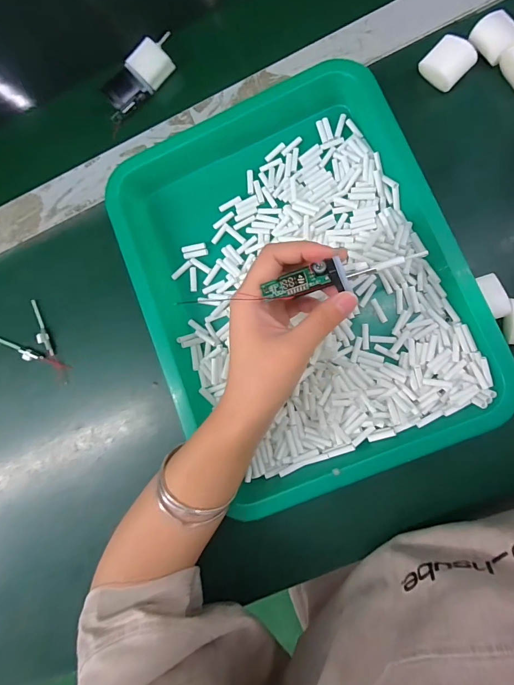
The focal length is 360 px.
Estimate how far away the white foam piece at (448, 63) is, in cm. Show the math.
Opposite edges: (468, 40), (427, 82)
Actual span: about 5.2 cm
Apparent span = sqrt((468 - 427)^2 + (82 - 40)^2) = 59 px
Depth = focal length * actual span / apparent span = 360 * 5.2 / 59 = 31.7 cm
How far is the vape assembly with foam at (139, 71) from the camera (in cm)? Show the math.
Opposite edges: (171, 34), (109, 102)
Actual span: about 9.5 cm
Apparent span = sqrt((171 - 109)^2 + (102 - 34)^2) = 92 px
Depth = focal length * actual span / apparent span = 360 * 9.5 / 92 = 37.2 cm
